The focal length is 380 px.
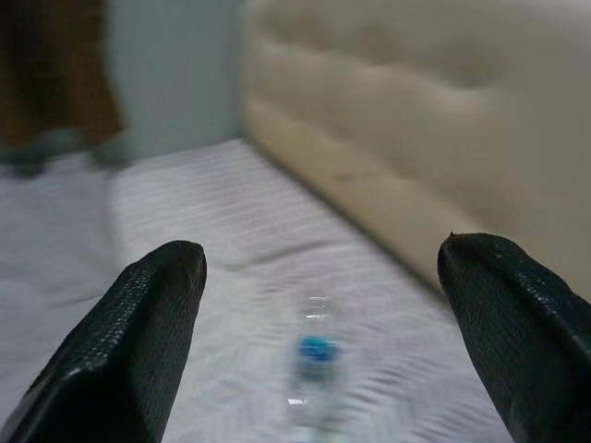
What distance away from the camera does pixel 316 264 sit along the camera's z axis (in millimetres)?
685

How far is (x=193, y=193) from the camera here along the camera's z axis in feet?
2.92

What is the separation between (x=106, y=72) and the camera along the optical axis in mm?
856

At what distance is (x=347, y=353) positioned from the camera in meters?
0.52

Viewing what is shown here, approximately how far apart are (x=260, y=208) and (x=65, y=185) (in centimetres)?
46.3

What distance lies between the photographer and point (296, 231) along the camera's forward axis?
77.5 centimetres

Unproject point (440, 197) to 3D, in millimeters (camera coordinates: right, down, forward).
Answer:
(203, -38, 538)

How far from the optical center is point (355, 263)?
690mm

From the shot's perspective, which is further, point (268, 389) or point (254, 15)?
point (254, 15)

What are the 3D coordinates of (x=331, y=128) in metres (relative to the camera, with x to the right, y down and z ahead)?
(0.062, -0.191, 0.755)

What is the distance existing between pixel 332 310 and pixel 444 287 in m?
0.50

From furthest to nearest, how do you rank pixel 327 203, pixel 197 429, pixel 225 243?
1. pixel 327 203
2. pixel 225 243
3. pixel 197 429

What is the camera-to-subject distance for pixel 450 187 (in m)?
0.52

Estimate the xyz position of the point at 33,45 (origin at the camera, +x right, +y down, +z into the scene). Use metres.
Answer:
(-0.587, -0.392, 0.807)

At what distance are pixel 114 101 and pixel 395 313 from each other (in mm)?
793

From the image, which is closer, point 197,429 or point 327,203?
point 197,429

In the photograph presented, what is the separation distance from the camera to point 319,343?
473 mm

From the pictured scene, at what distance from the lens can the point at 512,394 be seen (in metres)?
0.07

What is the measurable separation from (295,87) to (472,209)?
0.49 meters

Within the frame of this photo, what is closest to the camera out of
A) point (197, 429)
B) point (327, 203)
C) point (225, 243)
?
point (197, 429)

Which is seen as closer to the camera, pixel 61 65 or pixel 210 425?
pixel 210 425

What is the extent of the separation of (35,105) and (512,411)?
1042mm

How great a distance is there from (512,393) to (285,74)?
0.85m
